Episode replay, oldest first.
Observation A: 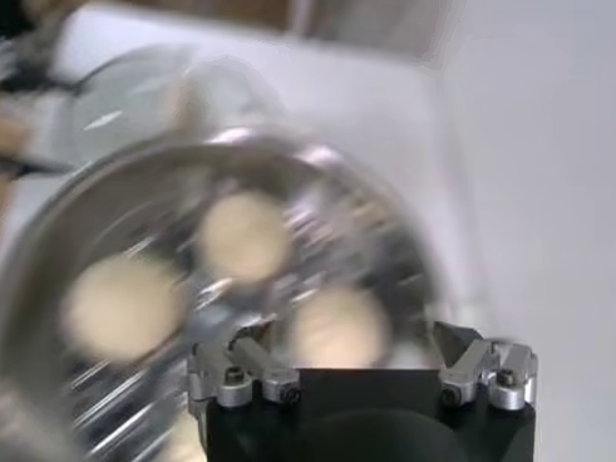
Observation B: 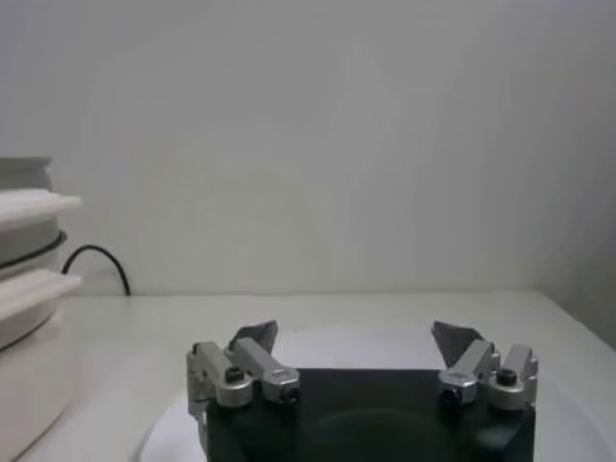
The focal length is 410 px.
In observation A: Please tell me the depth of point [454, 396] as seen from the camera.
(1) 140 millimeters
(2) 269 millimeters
1
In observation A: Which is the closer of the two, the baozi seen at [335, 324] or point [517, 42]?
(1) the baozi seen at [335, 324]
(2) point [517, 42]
1
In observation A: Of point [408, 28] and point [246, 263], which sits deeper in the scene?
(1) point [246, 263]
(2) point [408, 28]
2
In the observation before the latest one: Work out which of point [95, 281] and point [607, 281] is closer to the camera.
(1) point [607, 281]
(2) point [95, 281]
2
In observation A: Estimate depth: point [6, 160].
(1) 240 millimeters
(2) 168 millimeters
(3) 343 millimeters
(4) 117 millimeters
3
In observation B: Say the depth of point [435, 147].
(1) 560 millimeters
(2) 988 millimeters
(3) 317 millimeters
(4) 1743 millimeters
1
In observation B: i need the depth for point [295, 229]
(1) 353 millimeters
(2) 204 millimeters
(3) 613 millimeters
3
